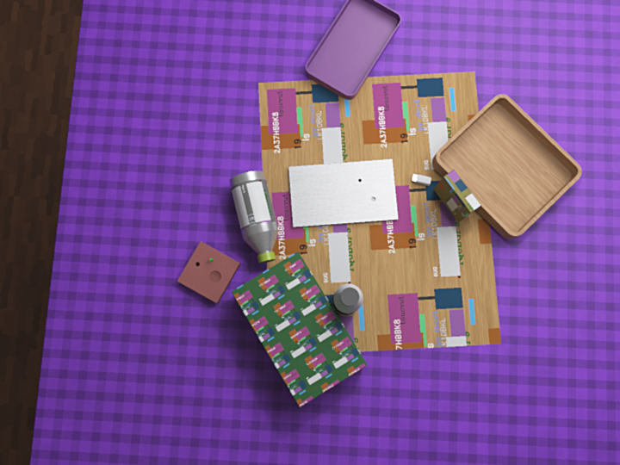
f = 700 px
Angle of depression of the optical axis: 81 deg
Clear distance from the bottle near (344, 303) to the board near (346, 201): 4.5 inches
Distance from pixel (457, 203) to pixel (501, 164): 5.6 inches
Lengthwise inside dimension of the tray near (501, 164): 7.7 inches
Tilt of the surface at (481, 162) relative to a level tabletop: 0 deg
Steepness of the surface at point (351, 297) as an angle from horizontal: 0 deg
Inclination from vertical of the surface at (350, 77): 90 deg
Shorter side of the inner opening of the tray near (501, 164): 6.6 inches
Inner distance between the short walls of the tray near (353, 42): 7.3 inches
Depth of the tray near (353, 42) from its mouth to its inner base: 0.8 inches
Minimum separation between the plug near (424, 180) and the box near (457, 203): 0.4 inches
